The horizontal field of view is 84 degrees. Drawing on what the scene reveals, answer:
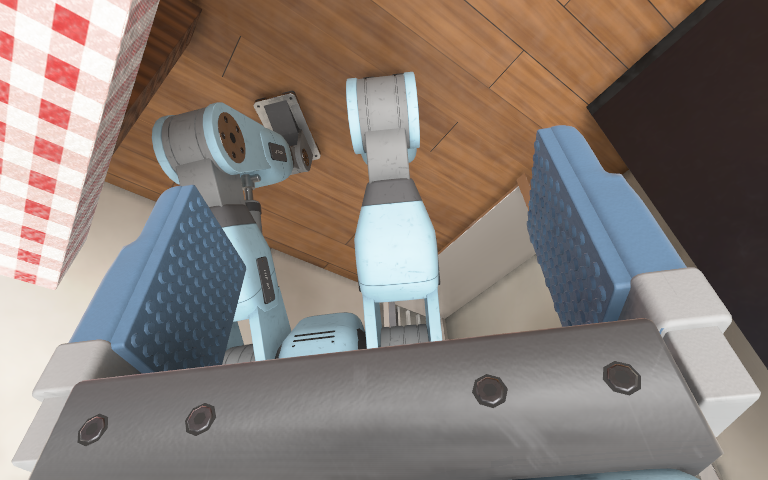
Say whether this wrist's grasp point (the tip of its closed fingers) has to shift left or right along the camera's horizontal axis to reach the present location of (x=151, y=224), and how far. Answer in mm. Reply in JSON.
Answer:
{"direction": "left", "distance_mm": 56}

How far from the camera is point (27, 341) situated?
1040 mm

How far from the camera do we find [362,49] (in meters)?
1.134

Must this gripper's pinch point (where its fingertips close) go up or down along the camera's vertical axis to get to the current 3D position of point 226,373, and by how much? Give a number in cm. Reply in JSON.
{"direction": "down", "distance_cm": 3.2}

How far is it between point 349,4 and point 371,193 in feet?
1.984

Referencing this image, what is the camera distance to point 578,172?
0.097 metres

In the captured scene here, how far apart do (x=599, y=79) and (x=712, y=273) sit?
25.55 inches

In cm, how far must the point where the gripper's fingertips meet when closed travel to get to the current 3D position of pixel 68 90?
41.6

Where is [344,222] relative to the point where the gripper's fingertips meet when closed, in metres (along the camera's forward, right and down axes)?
(1.457, -0.142, -0.055)

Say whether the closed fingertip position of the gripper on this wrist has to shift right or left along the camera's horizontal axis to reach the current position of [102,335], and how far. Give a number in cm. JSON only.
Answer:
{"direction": "left", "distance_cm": 5.4}

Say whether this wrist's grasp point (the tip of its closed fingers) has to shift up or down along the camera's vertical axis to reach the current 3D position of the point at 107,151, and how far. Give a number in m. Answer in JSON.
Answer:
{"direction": "up", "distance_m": 0.098}

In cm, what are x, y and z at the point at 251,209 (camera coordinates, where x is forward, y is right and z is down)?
(91.4, -28.1, -6.5)

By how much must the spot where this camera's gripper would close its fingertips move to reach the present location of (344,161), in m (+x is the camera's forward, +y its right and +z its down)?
(1.260, -0.124, -0.243)

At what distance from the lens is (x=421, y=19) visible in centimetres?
108.4

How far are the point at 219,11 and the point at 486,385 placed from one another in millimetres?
1226

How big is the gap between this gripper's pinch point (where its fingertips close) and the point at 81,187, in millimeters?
489

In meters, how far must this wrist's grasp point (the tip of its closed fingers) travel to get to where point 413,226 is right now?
0.564

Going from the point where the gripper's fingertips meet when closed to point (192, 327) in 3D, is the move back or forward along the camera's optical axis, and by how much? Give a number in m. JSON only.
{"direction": "back", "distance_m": 0.021}

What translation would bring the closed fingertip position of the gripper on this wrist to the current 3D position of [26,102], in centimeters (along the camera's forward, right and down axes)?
(27.7, -33.4, -12.0)

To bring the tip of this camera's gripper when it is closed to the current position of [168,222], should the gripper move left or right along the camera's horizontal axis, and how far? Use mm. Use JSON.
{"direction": "left", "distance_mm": 52}
